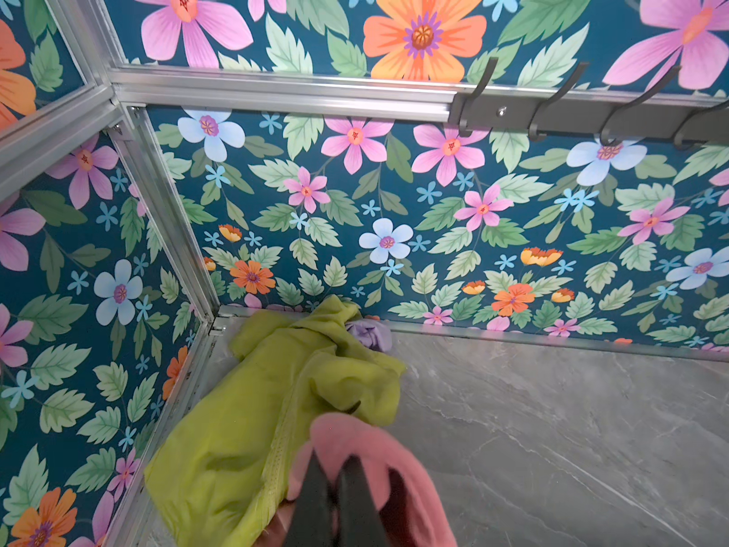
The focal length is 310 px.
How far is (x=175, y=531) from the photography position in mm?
371

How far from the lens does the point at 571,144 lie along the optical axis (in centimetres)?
40.2

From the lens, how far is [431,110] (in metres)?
0.342

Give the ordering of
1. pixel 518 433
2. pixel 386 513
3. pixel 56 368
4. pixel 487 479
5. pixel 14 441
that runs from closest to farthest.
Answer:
pixel 386 513, pixel 14 441, pixel 56 368, pixel 487 479, pixel 518 433

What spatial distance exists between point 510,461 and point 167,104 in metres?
0.671

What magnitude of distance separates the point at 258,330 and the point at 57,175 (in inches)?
14.27

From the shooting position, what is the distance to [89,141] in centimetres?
33.5

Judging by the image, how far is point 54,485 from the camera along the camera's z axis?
1.053ft

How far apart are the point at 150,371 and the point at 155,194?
271mm

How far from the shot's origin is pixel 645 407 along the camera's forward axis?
0.562 metres

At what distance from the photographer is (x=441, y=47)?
1.072 feet

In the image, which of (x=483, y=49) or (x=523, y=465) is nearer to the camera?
(x=483, y=49)

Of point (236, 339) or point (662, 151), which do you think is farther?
point (236, 339)

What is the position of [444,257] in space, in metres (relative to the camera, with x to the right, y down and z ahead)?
(0.131, -0.025, 0.533)

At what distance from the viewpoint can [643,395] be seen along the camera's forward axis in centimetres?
57.6

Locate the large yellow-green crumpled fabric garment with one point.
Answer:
(258, 402)

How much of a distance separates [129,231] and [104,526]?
393 mm

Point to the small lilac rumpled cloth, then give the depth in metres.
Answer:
(370, 332), 0.576 metres

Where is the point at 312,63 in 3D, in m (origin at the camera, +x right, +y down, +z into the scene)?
(-0.059, -0.216, 0.336)
